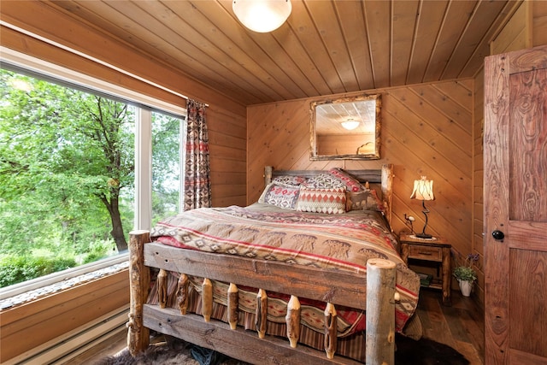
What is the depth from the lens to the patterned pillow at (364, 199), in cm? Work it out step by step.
Edges: (346, 204), (383, 204)
Actual span across the line of sight ≈ 39.0 cm
Span in the image = 383 − 346 = 37 px
Focal length ≈ 230 px
Depth = focal length × actual span ÷ span in the image = 230 × 39.0 ÷ 37 = 242.4 cm
